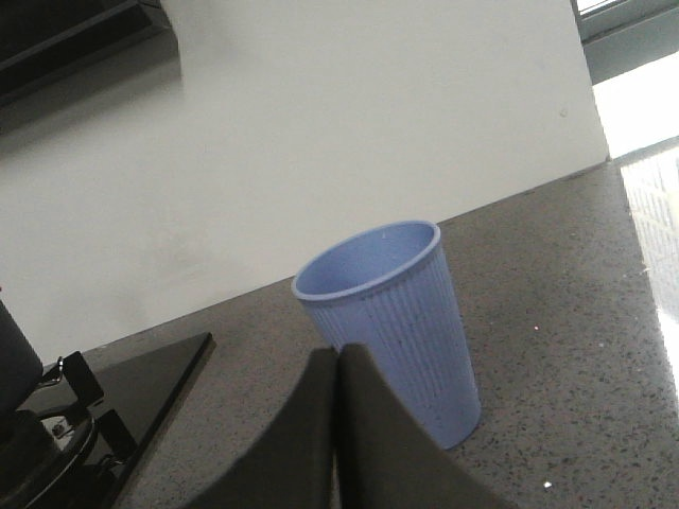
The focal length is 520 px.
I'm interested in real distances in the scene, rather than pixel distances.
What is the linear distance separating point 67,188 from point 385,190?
0.376 m

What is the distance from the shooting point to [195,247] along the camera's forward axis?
0.638 meters

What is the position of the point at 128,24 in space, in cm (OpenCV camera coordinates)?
(-20.4, -20.8, 49.8)

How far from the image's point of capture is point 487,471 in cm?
24.9

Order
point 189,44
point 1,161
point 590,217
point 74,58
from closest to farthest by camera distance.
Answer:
point 590,217
point 74,58
point 189,44
point 1,161

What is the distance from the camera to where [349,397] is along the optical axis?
3.45 inches

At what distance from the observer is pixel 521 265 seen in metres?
0.434

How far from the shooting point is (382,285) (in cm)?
23.0

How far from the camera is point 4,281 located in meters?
0.666

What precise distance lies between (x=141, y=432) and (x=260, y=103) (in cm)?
35.1

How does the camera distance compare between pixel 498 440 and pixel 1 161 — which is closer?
pixel 498 440

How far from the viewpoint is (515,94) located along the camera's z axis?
0.557 meters

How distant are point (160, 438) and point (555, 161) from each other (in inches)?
18.88

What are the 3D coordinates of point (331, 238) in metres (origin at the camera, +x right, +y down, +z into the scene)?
(-0.014, -0.007, 0.625)

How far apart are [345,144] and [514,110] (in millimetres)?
186

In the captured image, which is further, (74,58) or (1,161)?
(1,161)

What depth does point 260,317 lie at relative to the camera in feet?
1.820

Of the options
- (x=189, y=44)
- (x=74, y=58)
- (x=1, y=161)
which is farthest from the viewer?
(x=1, y=161)

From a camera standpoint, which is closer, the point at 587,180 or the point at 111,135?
the point at 587,180

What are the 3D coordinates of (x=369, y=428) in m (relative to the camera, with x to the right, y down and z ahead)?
(0.004, 0.027, 0.076)

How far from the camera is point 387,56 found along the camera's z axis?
1.812ft

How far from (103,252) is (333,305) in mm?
502

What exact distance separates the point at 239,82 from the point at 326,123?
0.342ft
